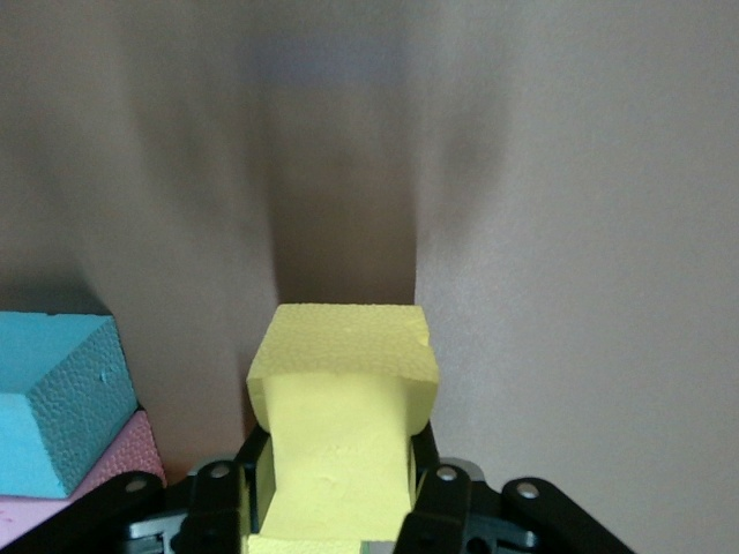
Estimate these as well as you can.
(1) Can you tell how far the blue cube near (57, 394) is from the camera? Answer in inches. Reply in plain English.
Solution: 7.3in from the camera.
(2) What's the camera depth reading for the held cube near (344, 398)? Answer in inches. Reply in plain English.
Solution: Looks like 5.2in.
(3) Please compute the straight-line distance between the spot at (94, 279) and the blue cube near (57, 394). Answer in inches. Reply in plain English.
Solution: Around 2.2in, point to point.
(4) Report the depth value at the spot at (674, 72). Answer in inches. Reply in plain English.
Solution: 6.3in or so.
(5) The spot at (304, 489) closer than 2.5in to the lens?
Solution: No
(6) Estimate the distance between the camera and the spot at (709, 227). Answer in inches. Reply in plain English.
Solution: 7.2in or so.
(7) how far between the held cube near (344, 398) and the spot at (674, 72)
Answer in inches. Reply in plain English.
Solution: Straight line: 6.4in.
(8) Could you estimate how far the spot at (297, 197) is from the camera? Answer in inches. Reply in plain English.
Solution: About 7.4in from the camera.
